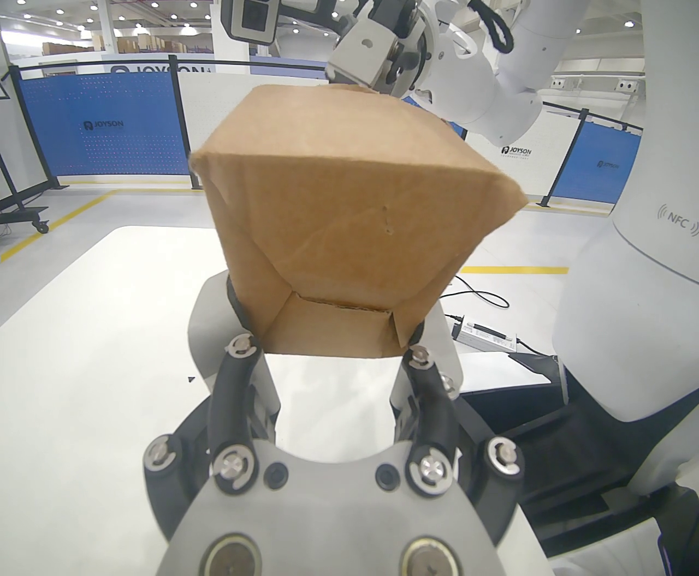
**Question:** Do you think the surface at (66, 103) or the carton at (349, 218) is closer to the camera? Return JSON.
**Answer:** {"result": "carton at (349, 218)"}

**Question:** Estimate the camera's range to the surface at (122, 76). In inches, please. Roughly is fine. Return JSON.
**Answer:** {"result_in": 85}

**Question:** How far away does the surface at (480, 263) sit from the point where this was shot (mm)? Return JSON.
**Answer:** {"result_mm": 1916}

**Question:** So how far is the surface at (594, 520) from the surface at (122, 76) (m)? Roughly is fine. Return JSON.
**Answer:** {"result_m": 3.86}

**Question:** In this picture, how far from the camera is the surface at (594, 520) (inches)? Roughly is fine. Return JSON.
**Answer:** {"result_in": 18}

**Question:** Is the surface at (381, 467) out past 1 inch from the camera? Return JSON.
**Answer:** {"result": true}

